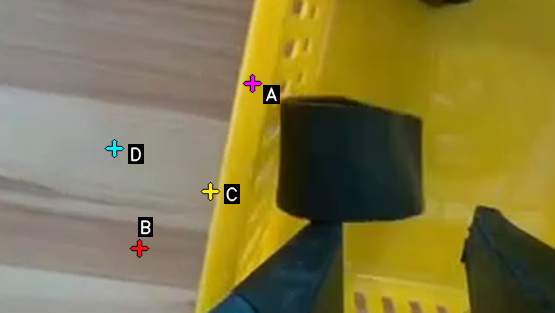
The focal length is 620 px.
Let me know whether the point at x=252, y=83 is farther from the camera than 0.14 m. Nope
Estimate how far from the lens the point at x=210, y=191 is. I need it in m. 0.16 m
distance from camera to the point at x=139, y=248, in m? 0.16 m
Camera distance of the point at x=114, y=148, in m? 0.15 m
